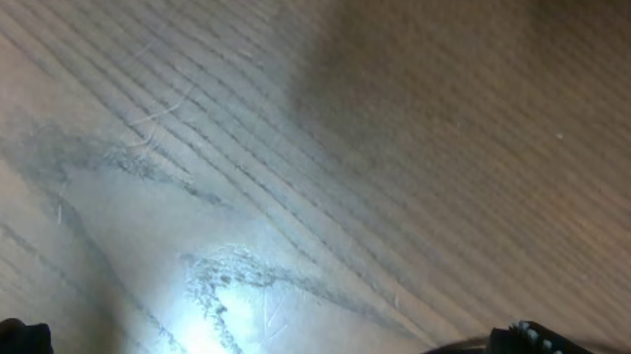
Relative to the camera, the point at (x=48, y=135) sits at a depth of 19.7 cm.
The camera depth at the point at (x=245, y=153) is 19.5 cm.
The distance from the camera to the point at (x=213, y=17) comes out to 18.1 cm.
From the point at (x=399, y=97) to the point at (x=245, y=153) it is 6.3 cm.
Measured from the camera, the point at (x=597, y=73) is 18.1 cm away.
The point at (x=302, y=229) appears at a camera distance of 20.2 cm.
